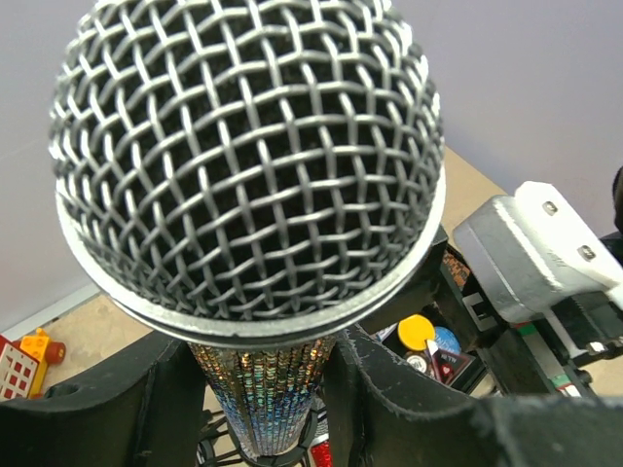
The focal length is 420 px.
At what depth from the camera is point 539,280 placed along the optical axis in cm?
13.6

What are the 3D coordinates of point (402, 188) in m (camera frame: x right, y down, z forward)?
(0.012, -0.006, 0.058)

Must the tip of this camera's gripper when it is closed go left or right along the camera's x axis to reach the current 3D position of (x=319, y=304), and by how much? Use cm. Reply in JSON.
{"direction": "right", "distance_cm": 1.7}

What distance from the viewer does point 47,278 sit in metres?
0.539

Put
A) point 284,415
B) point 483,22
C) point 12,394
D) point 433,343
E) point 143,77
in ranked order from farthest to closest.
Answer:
point 483,22 > point 433,343 > point 12,394 > point 284,415 > point 143,77

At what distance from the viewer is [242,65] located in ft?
0.157

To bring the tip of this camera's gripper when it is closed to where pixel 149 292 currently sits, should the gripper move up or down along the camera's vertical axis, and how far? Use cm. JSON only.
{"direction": "up", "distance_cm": 1.7}

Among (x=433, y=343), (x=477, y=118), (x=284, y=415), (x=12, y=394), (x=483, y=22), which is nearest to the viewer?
(x=284, y=415)

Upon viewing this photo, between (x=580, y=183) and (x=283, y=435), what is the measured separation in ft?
2.315

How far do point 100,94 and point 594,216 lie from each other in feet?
2.635

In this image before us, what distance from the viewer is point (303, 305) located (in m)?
0.061

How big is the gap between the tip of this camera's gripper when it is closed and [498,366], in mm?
128

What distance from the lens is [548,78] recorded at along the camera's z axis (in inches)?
25.31

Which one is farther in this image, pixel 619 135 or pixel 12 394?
pixel 619 135

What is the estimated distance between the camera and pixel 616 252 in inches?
7.94

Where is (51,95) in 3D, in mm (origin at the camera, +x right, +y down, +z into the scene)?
(-253, -134, 390)

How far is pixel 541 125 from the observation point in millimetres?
687

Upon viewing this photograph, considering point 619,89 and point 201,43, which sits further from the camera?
point 619,89

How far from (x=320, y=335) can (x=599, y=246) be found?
12.1cm

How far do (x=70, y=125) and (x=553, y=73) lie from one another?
73.2cm

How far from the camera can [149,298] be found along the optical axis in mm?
59

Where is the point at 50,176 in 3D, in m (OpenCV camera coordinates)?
(-0.290, -0.063, 0.445)

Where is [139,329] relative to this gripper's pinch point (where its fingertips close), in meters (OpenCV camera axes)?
(-0.218, 0.105, 0.405)

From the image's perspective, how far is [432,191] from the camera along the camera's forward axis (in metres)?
0.065

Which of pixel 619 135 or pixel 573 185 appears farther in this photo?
pixel 573 185

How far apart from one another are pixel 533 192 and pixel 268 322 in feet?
0.422

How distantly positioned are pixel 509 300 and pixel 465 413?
4.94 inches
